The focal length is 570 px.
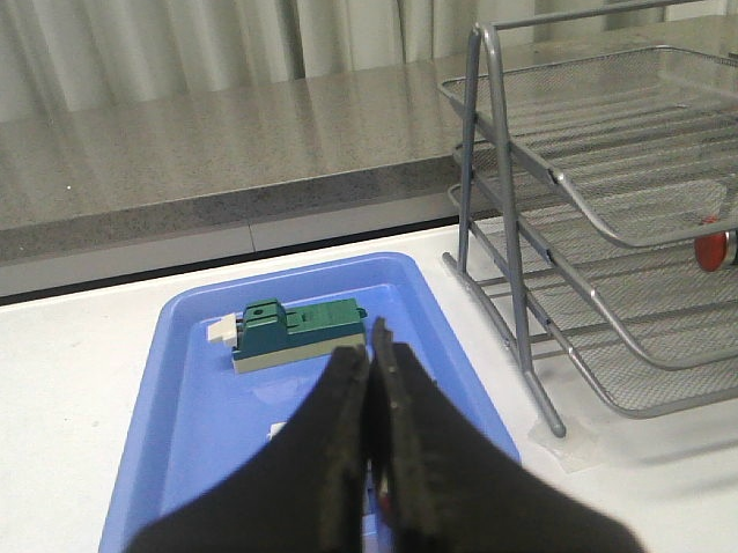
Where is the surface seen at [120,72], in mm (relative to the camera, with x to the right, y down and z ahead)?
(-522, -430, 1185)

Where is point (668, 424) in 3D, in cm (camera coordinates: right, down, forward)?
(21.3, 10.5, 41.3)

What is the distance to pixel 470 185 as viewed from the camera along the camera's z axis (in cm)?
53.3

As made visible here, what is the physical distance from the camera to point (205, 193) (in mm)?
662

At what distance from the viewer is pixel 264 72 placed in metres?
1.218

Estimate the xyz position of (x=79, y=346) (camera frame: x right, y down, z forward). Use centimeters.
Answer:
(-29.6, 7.1, 58.9)

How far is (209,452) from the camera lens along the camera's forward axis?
1.440 ft

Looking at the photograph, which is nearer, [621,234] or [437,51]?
[621,234]

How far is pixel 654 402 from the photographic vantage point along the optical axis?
0.371m

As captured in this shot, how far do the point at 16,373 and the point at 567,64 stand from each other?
25.42 inches

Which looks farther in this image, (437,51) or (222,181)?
(437,51)

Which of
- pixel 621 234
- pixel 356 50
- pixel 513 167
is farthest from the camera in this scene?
pixel 356 50

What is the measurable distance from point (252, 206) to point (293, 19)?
679 millimetres

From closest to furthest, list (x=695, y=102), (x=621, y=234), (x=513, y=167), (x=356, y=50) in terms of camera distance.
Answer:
(x=621, y=234) < (x=513, y=167) < (x=695, y=102) < (x=356, y=50)

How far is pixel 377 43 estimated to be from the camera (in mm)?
1198

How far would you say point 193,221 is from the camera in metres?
0.670

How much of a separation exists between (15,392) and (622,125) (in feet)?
2.019

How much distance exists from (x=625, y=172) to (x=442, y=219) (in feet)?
0.929

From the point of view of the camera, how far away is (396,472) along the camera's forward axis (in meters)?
0.077

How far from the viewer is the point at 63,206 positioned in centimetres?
67.8

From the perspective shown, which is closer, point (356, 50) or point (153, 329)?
point (153, 329)

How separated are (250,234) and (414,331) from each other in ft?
0.873

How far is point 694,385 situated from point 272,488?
17.23 inches
